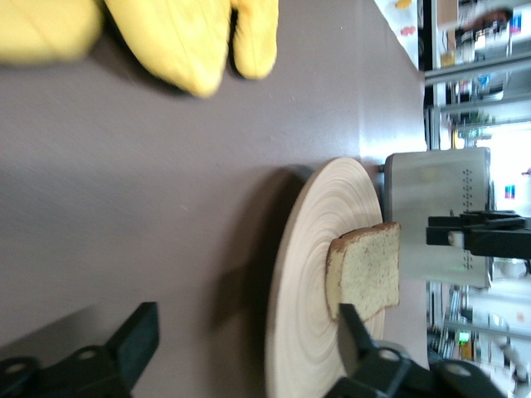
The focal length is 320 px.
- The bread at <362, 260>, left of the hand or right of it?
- right
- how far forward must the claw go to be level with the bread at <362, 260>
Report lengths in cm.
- about 17.7 centimetres
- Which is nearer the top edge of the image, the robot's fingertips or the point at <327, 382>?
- the robot's fingertips
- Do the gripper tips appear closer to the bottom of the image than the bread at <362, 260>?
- yes
